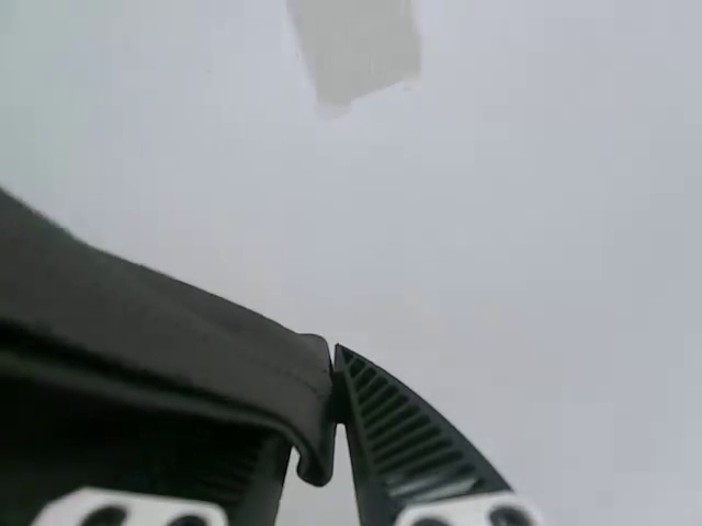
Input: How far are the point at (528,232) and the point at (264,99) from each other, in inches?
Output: 6.6 inches
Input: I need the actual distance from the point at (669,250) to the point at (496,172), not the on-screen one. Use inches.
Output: 4.2 inches
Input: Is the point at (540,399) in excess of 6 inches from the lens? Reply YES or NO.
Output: YES
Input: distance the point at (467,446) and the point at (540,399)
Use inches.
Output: 9.8 inches
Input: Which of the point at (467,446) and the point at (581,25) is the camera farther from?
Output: the point at (581,25)
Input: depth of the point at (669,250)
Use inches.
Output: 11.0 inches
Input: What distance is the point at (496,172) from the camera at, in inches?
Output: 11.1 inches
